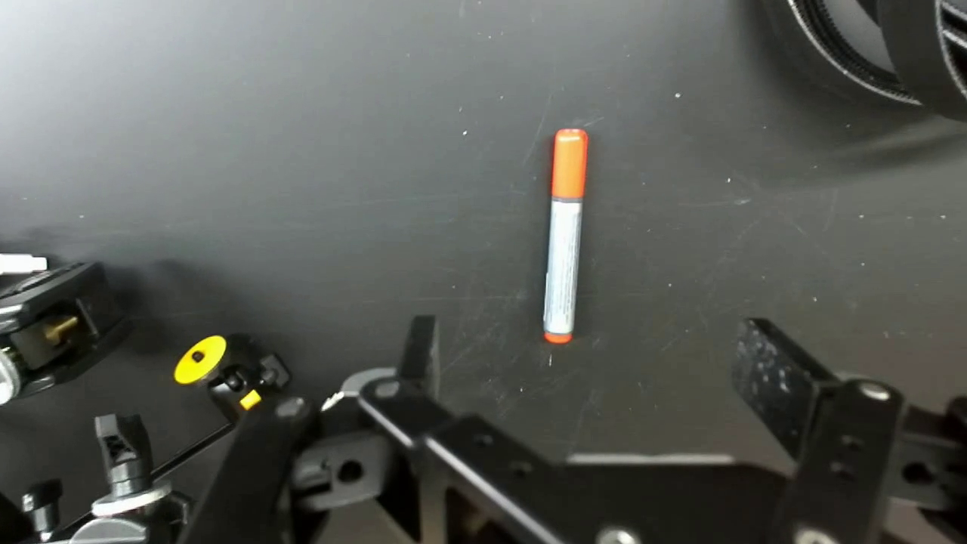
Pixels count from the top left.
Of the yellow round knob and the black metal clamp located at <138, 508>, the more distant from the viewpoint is the yellow round knob.
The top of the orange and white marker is 1.7 centimetres above the tabletop.
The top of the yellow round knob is 4.7 centimetres above the tabletop.
